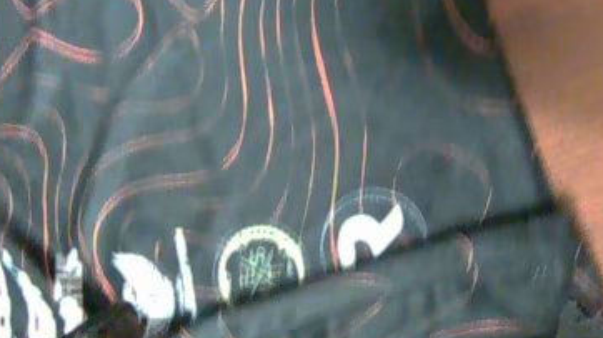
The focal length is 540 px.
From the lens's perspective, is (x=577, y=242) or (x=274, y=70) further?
(x=274, y=70)

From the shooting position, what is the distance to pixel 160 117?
258 mm

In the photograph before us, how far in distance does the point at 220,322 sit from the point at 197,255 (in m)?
0.031

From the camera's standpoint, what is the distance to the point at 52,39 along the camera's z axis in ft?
0.913

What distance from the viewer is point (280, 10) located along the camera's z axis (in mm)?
239

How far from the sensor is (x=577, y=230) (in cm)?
20.0

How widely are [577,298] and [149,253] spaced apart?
185 mm

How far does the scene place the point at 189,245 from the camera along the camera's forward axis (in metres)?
0.252

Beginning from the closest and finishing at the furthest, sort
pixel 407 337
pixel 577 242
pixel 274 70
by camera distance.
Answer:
pixel 577 242 < pixel 407 337 < pixel 274 70

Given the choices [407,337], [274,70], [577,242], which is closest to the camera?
[577,242]

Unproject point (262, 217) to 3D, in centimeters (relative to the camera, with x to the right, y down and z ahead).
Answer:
(-1.6, 2.1, 24.1)

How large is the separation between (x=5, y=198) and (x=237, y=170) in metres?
0.128

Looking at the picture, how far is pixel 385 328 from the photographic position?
22.2 centimetres

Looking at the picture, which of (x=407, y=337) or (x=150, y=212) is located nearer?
(x=407, y=337)

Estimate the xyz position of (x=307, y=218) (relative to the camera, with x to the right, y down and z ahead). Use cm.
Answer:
(0.3, 2.1, 23.4)

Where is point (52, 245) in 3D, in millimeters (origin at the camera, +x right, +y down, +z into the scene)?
(-121, 37, 276)

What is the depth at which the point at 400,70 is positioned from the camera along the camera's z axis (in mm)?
222

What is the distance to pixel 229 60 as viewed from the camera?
0.247 meters

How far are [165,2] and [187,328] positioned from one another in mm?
151

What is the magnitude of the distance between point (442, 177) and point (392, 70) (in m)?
0.049

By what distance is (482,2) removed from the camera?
21.2cm

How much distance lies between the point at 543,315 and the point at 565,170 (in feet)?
0.185

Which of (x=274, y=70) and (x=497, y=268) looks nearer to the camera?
(x=497, y=268)
